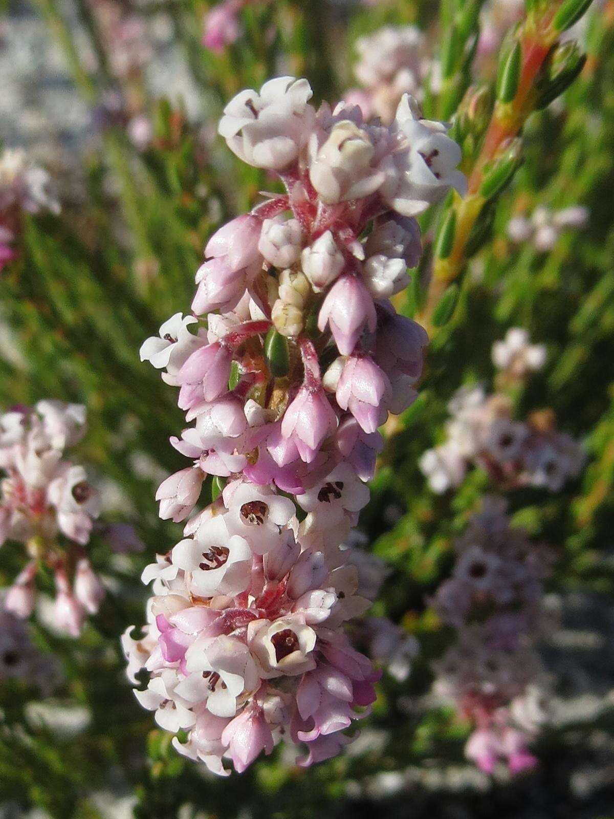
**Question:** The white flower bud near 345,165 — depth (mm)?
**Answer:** 51 mm, roughly.

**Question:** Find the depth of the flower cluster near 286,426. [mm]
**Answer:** The flower cluster near 286,426 sits about 54 mm away.

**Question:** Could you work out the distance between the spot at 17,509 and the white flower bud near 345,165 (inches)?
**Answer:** Close to 1.5 in.

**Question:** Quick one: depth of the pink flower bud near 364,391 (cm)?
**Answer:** Estimated at 5.3 cm.

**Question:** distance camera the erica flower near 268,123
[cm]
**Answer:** Its depth is about 5.3 cm.

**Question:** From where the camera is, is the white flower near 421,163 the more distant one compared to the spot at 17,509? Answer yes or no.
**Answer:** No.

